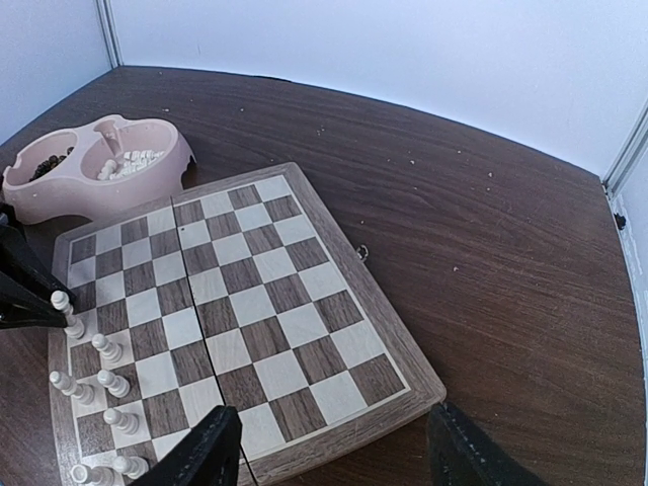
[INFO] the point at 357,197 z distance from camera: 15.1 in
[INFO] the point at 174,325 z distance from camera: 9.5 in
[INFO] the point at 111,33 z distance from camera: 26.3 in
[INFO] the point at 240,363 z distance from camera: 8.9 in
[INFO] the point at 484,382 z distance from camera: 9.7 in
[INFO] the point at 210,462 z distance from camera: 2.7 in
